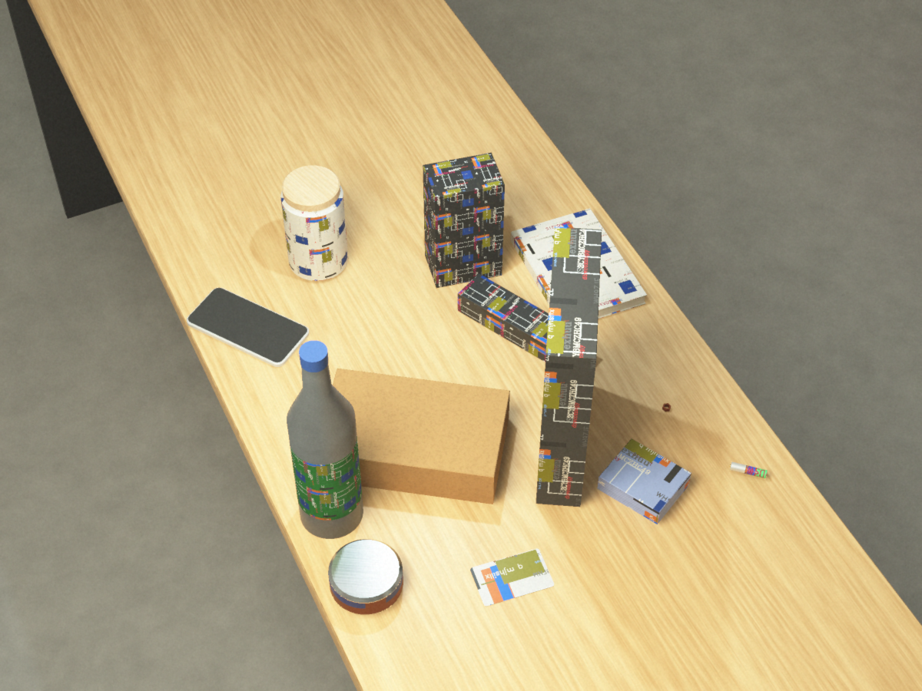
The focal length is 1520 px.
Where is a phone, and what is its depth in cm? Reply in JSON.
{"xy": [248, 326], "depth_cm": 200.2}
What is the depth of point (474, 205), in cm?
195.6
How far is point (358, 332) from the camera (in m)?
2.01
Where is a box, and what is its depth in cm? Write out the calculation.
Position in the image: (644, 481)
Endpoints: (611, 461), (676, 500)
Apparent size = sqrt((676 - 611)^2 + (500 - 461)^2) = 76 px
True size ≈ 9.1 cm
Distance from the camera = focal length * true size / apparent size = 1520 * 9.1 / 76 = 182.0 cm
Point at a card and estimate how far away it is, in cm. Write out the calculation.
Position in the image: (512, 577)
Endpoints: (477, 587), (546, 566)
Apparent size = sqrt((546 - 477)^2 + (587 - 566)^2) = 72 px
True size ≈ 8.5 cm
Distance from the camera = focal length * true size / apparent size = 1520 * 8.5 / 72 = 179.4 cm
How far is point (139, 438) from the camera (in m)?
2.81
